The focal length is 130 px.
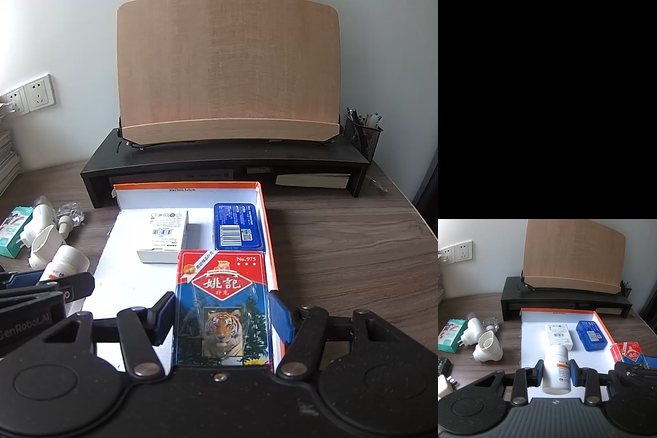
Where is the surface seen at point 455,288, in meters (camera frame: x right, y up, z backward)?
(-0.432, 0.190, -0.453)

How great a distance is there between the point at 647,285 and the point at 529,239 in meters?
0.815

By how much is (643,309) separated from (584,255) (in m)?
0.742

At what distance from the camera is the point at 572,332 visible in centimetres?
36.6

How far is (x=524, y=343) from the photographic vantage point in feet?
1.048

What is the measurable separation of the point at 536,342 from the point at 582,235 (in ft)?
1.270

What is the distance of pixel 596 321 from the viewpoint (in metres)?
0.373

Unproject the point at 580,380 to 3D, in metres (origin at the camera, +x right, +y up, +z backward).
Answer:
(0.028, -0.045, -0.100)

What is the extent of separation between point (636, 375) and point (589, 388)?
83 millimetres

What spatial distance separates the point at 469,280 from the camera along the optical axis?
0.451 m

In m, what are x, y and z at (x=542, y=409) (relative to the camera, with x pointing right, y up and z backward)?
(-0.003, -0.039, -0.052)

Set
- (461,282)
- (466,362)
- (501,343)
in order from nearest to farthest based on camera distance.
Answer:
(466,362) < (501,343) < (461,282)

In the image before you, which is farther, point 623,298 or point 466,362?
point 623,298

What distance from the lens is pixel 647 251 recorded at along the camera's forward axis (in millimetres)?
459

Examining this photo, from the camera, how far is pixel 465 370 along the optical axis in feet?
0.779

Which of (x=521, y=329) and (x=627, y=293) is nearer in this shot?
(x=521, y=329)

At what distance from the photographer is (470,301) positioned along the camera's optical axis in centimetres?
45.0

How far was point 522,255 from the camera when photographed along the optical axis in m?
0.441

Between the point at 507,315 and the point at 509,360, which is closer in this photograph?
the point at 509,360

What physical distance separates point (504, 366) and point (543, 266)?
1.023ft

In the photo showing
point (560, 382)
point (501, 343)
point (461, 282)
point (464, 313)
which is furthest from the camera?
point (461, 282)

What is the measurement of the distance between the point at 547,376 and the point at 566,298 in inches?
11.42

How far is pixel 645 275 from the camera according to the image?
1.906 feet
